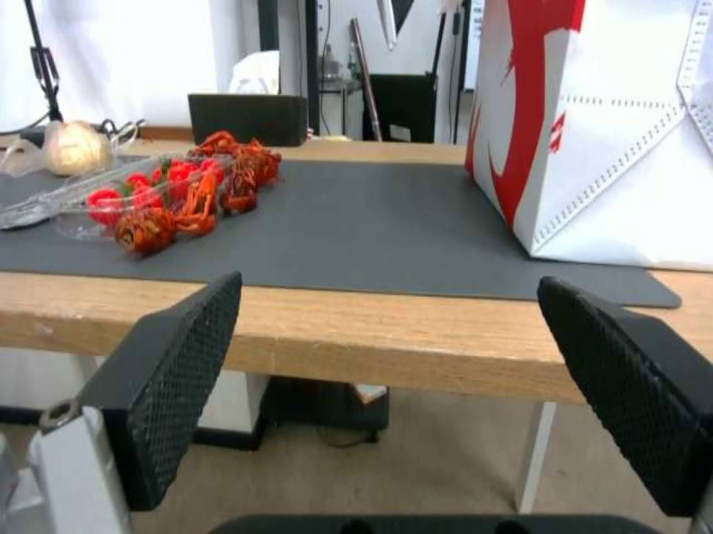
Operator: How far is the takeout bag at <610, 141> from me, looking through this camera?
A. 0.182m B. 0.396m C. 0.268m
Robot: C
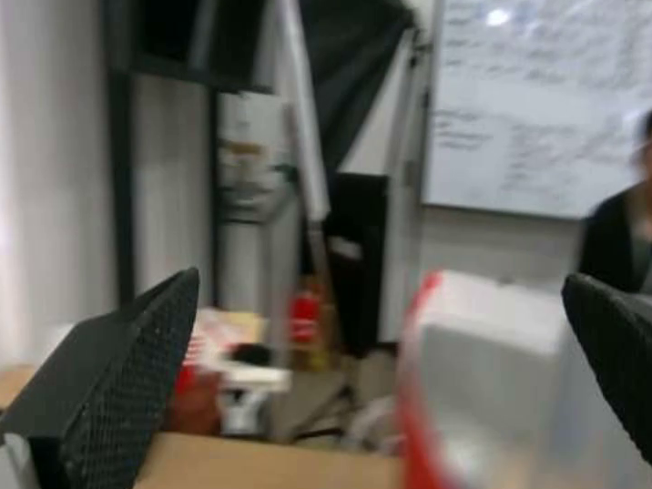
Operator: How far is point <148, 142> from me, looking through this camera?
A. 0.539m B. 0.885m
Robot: B
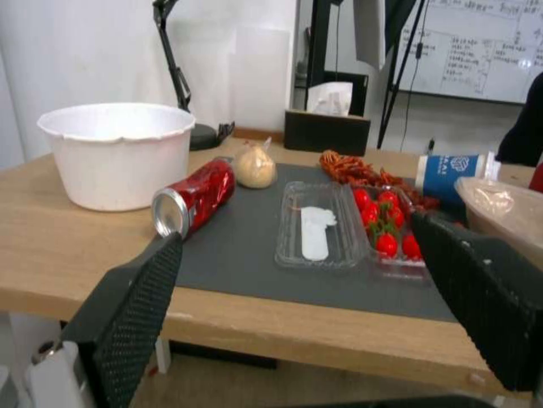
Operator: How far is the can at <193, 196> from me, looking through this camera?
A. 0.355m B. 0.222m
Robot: A
